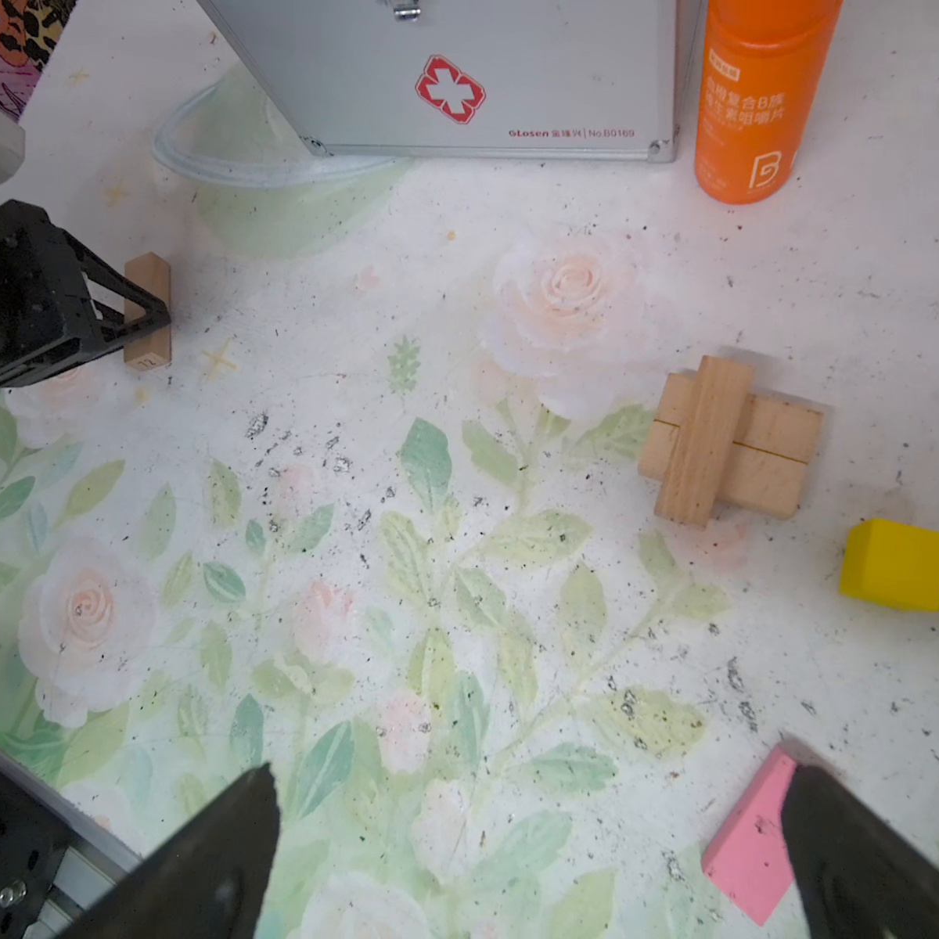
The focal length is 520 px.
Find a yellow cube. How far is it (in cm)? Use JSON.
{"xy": [894, 565], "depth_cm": 21.7}
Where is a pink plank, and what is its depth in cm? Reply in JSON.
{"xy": [751, 844], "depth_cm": 22.4}
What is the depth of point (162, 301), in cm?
36.4
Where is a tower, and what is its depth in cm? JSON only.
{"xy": [728, 440], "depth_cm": 24.2}
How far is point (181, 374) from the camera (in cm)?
36.4
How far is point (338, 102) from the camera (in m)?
0.32
